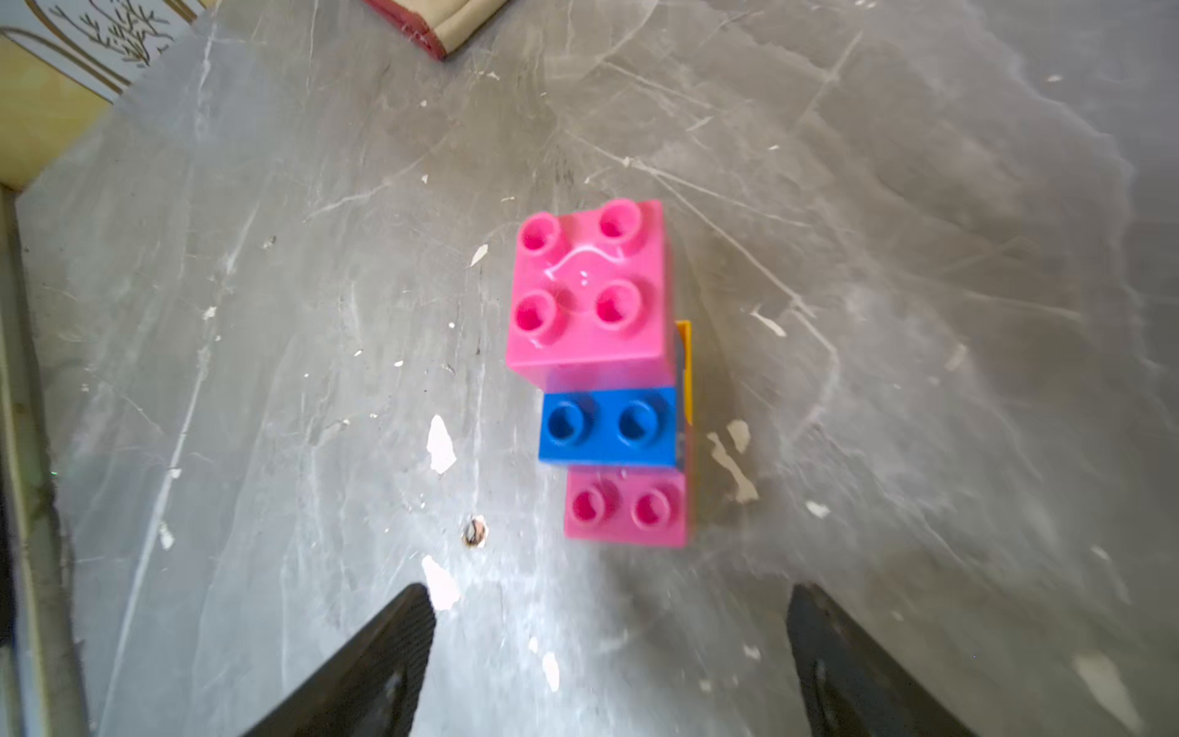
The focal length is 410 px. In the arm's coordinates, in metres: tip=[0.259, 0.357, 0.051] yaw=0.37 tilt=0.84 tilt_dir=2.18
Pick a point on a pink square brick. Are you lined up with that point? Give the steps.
Pink square brick: at (591, 331)
Spot straight below the gripper: (640, 585)
Offset right in the picture ~ 0.007 m (measured in the arm's xy plane; from this camera angle, the point appears left of the landing spot)
Offset up in the picture ~ 0.048 m
Picture right, in the arm's axes = (cos(yaw), sin(yaw)) = (cos(0.37), sin(0.37)) = (0.932, 0.362)
Picture up, in the arm's axes = (-sin(yaw), cos(yaw)) = (-0.362, 0.932)
Move = offset right * picture right + offset up * picture up = 0.007 * (0.932, 0.362) + 0.048 * (-0.362, 0.932) = (-0.011, 0.047) m
Goal = tip + move = (0.259, 0.357) + (-0.011, 0.047) = (0.248, 0.404) m
Length of the move = sqrt((-0.011)**2 + 0.047**2) = 0.048 m
Lined up (within 0.02 m)? 0.048 >= 0.02, so no
